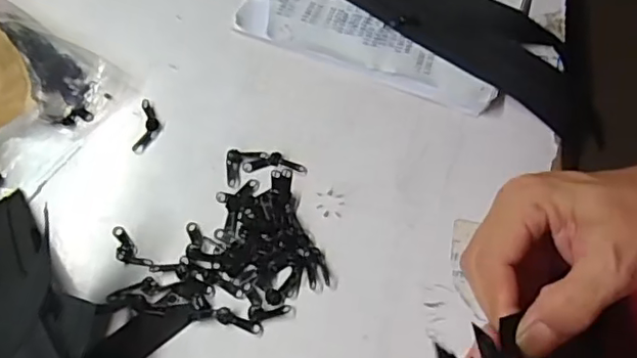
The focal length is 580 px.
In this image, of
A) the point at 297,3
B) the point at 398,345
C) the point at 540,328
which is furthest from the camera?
the point at 297,3

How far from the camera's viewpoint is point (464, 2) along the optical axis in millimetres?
434

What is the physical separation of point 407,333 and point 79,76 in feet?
1.01

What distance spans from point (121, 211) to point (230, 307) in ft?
0.34

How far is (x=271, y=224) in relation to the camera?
385 mm

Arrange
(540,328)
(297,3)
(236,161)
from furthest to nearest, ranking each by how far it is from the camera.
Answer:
(297,3), (236,161), (540,328)

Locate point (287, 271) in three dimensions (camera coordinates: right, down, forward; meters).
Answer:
(-0.020, 0.058, 0.374)

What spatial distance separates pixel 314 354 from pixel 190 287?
88mm

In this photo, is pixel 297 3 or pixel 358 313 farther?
pixel 297 3

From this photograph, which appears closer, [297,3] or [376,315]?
[376,315]

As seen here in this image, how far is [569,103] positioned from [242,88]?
0.795 ft

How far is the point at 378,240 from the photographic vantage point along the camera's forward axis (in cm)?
38.4

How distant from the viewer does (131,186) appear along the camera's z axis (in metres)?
0.41

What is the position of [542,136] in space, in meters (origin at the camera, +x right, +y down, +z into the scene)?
(0.156, -0.030, 0.405)

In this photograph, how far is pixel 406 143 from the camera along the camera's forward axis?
1.351ft

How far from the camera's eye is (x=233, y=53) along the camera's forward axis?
0.45 m

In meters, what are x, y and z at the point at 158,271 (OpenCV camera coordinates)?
(-0.103, 0.059, 0.379)

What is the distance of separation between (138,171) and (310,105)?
0.13 m

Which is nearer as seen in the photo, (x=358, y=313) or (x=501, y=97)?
(x=358, y=313)

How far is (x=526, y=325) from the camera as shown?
0.29 metres

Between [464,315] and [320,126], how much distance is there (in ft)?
0.52

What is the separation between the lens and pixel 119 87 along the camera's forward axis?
44.1 cm

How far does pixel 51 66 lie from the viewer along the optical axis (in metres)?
0.45
